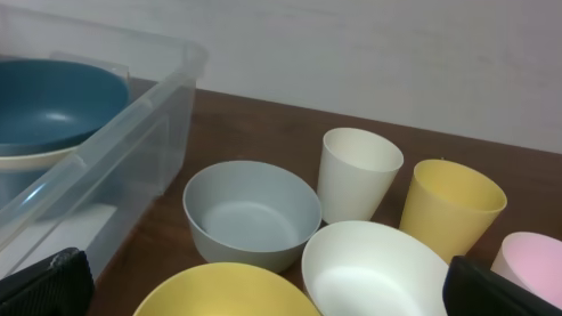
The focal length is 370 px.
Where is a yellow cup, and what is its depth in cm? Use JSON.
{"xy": [451, 221], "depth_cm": 29.8}
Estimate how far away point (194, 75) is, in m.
0.337
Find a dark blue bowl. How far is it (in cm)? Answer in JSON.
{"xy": [23, 107], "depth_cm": 37.1}
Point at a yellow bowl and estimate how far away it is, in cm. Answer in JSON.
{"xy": [226, 309], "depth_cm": 26.2}
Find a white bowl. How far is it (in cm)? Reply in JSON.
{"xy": [373, 273], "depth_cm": 31.8}
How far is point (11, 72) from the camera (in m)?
0.356
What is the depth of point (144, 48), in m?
0.390
